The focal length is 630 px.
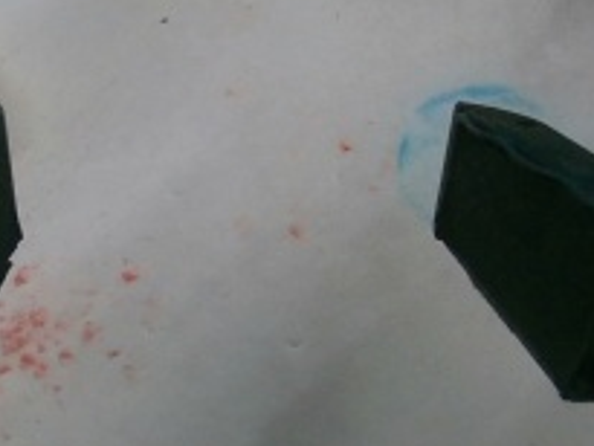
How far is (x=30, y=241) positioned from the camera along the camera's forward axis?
17.4cm

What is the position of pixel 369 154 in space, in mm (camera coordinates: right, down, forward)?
(19, -19, 176)

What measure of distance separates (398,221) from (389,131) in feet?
0.093

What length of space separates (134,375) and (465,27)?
13.7cm

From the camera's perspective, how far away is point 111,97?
198 mm

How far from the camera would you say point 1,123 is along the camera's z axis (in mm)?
100

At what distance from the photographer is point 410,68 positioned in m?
0.189

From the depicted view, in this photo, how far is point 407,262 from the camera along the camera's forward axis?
0.160 m

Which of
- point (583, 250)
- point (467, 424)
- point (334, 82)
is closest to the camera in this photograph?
point (583, 250)

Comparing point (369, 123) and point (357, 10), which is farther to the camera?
point (357, 10)

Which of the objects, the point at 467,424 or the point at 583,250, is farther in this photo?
the point at 467,424

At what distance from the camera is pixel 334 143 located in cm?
17.9

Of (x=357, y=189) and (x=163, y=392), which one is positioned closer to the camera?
(x=163, y=392)

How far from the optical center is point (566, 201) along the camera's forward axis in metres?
0.085

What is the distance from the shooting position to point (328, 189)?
17.2 cm

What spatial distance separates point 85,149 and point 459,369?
122 mm

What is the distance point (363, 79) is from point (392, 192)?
1.56 inches

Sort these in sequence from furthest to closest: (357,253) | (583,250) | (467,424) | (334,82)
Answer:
(334,82) > (357,253) > (467,424) > (583,250)

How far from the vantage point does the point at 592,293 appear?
0.083m

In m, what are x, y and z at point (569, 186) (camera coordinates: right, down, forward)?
(0.034, -0.005, 0.085)

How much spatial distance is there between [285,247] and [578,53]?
3.84 inches

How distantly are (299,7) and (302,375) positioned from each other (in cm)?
12.1

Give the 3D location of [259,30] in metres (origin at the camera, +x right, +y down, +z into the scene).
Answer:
(-0.012, -0.063, 0.204)
